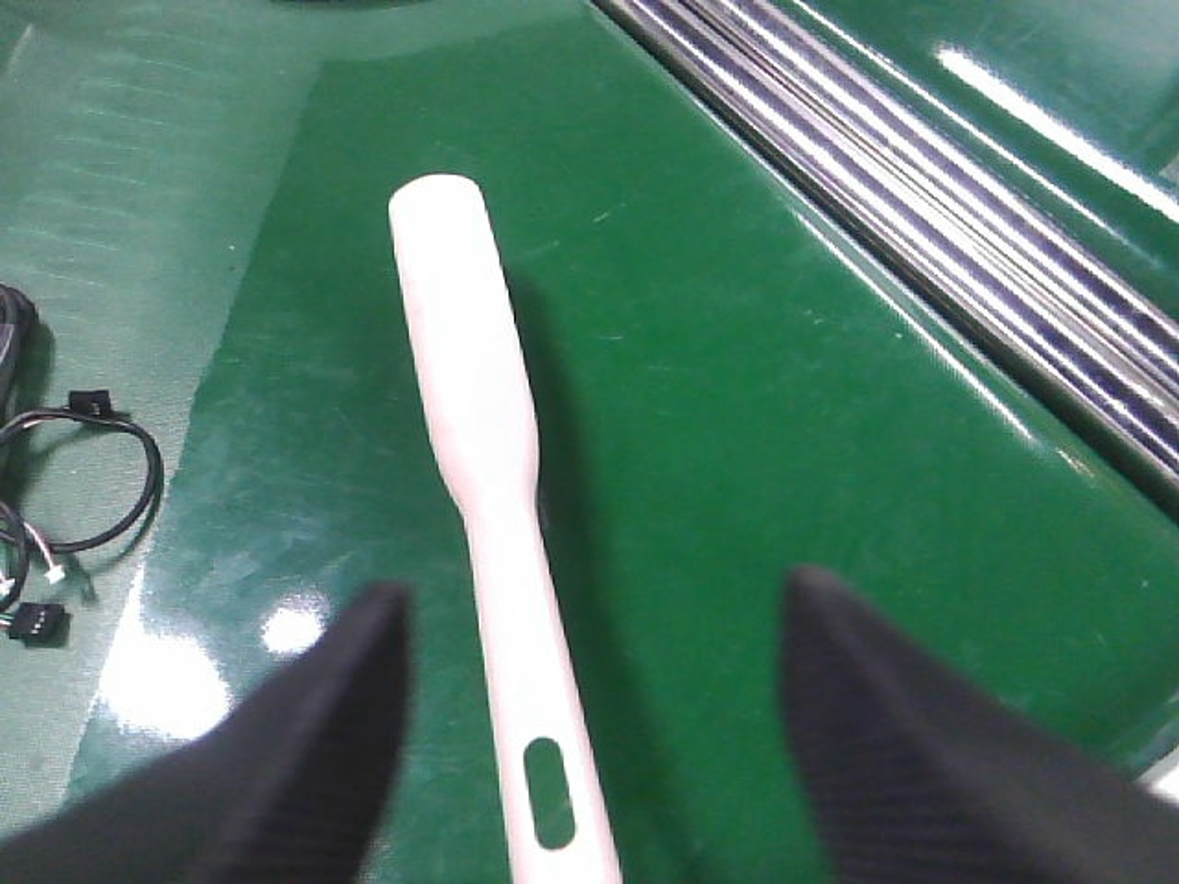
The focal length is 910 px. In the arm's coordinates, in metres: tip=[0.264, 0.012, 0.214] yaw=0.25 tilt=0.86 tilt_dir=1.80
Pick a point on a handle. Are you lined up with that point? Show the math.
Handle: pixel (476, 396)
Going straight down, the gripper lands at: (568, 764)
Error right in the picture ≈ -0.034 m
Error up in the picture ≈ 0.123 m
Picture right, in the arm's axes = (cos(yaw), sin(yaw)) = (cos(0.25), sin(0.25)) = (0.969, 0.247)
Picture up, in the arm's axes = (-sin(yaw), cos(yaw)) = (-0.247, 0.969)
Move = error right × picture right + error up × picture up = -0.034 × (0.969, 0.247) + 0.123 × (-0.247, 0.969) = (-0.063, 0.111) m
Goal = tip + move = (0.264, 0.012) + (-0.063, 0.111) = (0.201, 0.123) m
Length of the move = √((-0.063)² + 0.111²) = 0.128 m
Lined up (within 0.02 m)? 0.128 ≥ 0.02, so no
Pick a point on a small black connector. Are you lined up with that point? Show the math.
Small black connector: pixel (34, 625)
Going straight down, the gripper lands at: (568, 764)
Error right in the picture ≈ -0.187 m
Error up in the picture ≈ 0.054 m
Picture right, in the arm's axes = (cos(yaw), sin(yaw)) = (cos(0.25), sin(0.25)) = (0.969, 0.247)
Picture up, in the arm's axes = (-sin(yaw), cos(yaw)) = (-0.247, 0.969)
Move = error right × picture right + error up × picture up = -0.187 × (0.969, 0.247) + 0.054 × (-0.247, 0.969) = (-0.195, 0.006) m
Goal = tip + move = (0.264, 0.012) + (-0.195, 0.006) = (0.069, 0.018) m
Length of the move = √((-0.195)² + 0.006²) = 0.195 m
Lined up (within 0.02 m)? 0.195 ≥ 0.02, so no
